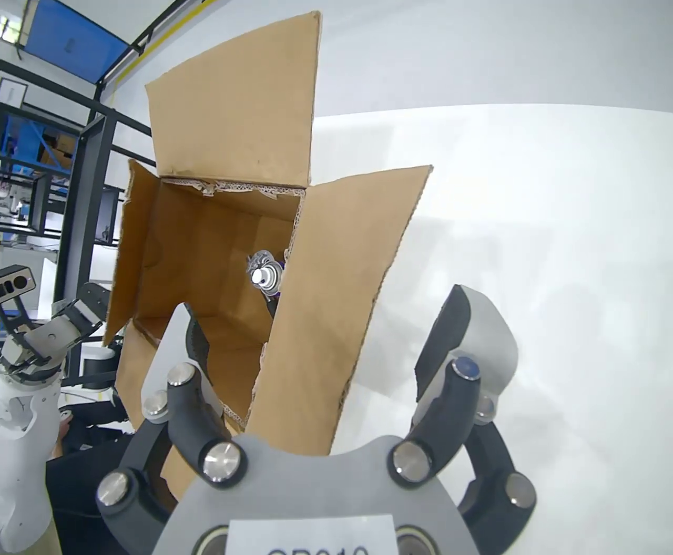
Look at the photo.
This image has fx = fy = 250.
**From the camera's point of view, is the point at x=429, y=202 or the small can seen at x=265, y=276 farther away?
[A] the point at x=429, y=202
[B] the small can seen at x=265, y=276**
B

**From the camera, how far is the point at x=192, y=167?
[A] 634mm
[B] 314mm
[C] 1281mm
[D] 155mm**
B

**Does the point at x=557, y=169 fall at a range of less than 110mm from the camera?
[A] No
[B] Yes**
A

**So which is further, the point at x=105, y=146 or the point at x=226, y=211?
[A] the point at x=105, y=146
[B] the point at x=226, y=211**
A

